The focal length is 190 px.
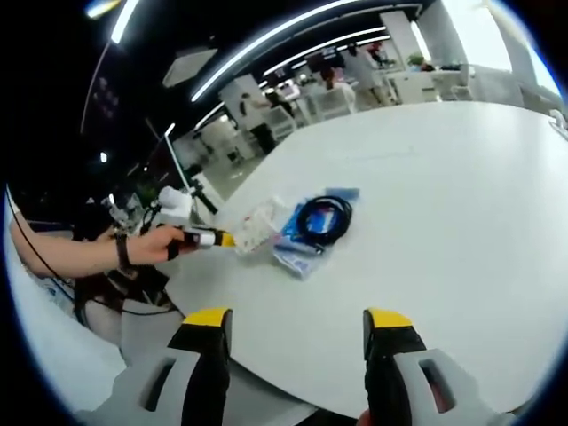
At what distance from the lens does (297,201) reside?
1.646 ft

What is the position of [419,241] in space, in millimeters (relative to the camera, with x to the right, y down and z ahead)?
(201, 33, 249)

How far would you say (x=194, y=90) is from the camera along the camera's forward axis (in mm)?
3318

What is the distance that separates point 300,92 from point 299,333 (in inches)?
149.47

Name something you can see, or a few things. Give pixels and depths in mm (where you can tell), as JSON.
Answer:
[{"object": "plastic bag", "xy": [254, 233], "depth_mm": 369}, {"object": "cable", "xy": [325, 218]}]

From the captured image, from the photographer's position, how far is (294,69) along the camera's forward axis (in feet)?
8.724

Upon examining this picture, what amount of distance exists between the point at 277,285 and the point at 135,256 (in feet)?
0.900

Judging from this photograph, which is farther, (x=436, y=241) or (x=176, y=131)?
(x=176, y=131)

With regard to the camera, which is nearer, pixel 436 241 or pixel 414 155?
pixel 436 241

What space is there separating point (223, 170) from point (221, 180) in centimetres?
49.1

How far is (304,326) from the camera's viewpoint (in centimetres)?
24.5

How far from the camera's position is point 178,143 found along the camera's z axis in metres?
4.016

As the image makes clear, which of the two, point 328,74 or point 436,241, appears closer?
point 436,241

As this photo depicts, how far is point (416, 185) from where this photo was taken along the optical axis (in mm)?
334

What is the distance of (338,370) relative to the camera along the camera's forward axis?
0.175m

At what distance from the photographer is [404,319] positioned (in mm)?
80

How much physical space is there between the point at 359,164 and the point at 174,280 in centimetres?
68.6

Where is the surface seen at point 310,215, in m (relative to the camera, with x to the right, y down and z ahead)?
(0.035, -0.012, 0.381)
